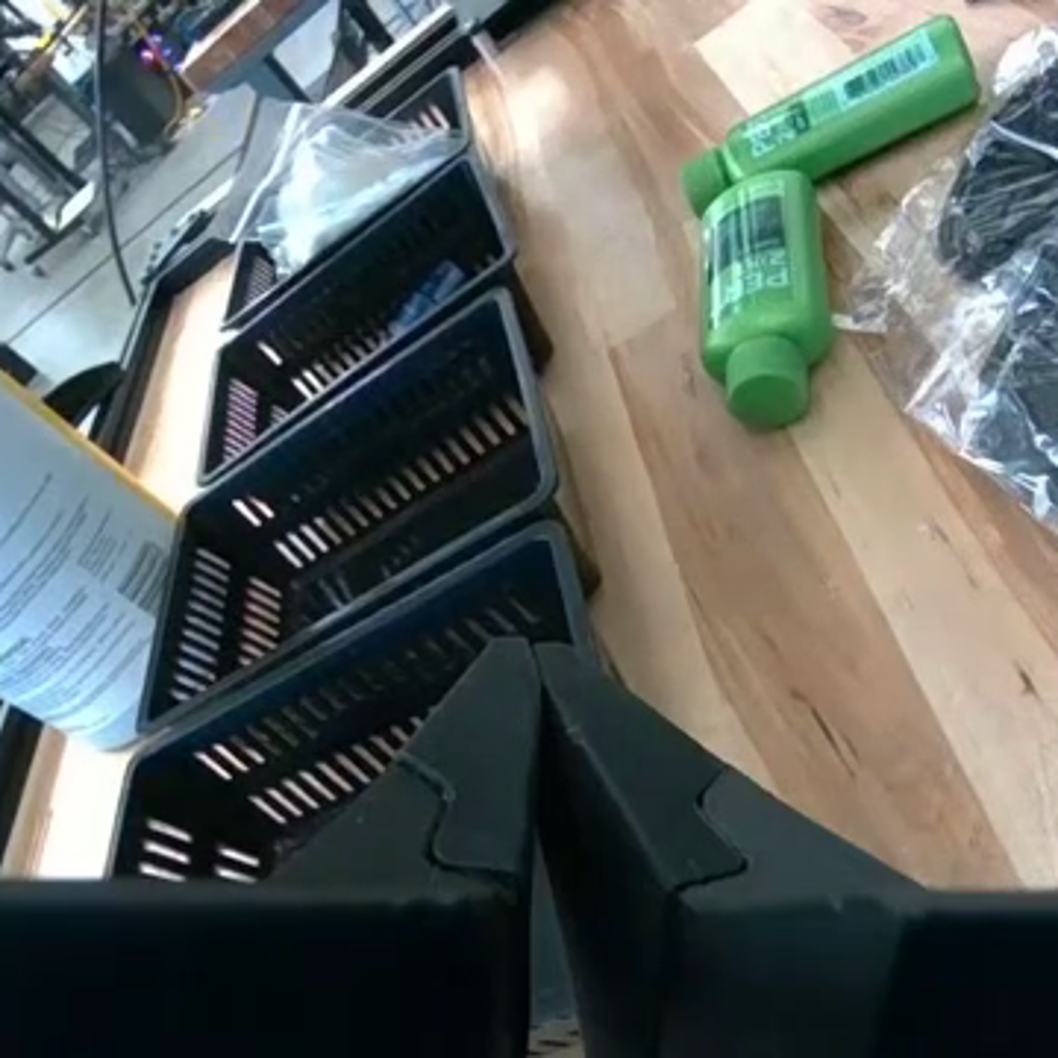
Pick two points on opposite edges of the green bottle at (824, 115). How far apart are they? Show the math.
Physical size ~ 2.9 cm
Edges: (811, 89), (848, 163)
Size in pixels = sqrt((848 - 811)**2 + (163 - 89)**2) = 83 px
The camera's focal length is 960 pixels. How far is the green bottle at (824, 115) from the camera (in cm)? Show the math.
Depth = focal length * physical size / size in pixels = 960 * 2.9 / 83 = 33.5 cm
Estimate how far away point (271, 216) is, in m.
0.48
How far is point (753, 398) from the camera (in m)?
0.27
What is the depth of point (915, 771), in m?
0.20
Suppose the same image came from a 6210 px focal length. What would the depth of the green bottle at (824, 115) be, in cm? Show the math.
Depth = focal length * physical size / size in pixels = 6210 * 2.9 / 83 = 217.0 cm
